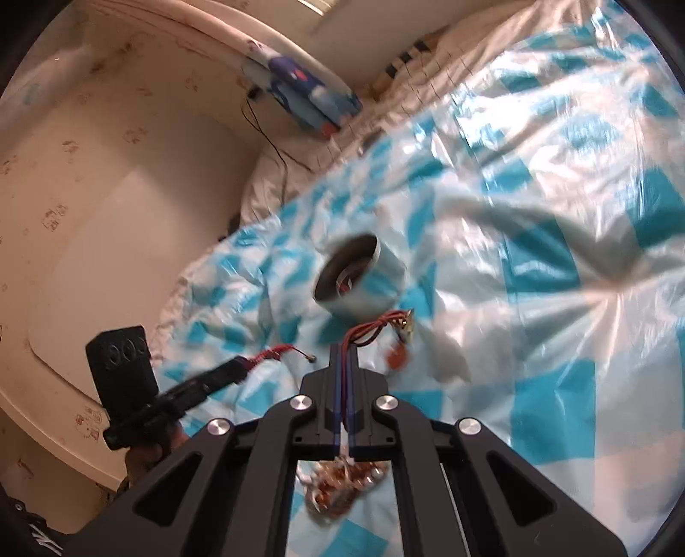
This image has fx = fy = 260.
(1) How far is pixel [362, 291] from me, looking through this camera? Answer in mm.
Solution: Approx. 250 millimetres
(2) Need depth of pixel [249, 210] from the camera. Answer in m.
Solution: Approx. 0.819 metres
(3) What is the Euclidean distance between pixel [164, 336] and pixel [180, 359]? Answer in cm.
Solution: Approx. 10.6 centimetres
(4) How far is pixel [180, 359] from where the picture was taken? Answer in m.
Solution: Approx. 0.501 metres
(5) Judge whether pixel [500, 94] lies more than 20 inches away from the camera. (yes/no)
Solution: No
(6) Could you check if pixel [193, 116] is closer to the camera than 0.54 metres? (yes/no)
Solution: No
